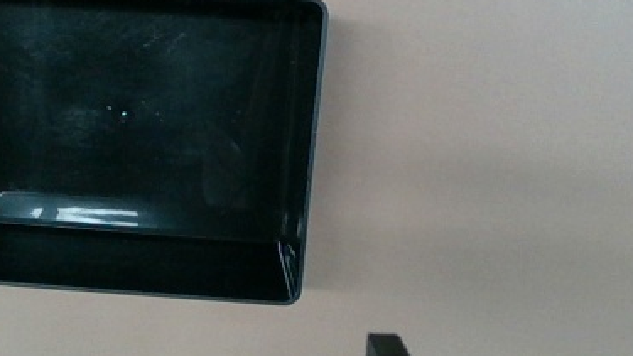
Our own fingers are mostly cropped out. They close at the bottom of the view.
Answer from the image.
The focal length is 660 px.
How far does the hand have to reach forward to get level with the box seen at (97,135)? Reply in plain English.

To be level with the box seen at (97,135), the gripper must still advance 427 millimeters.

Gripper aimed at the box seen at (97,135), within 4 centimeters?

No.

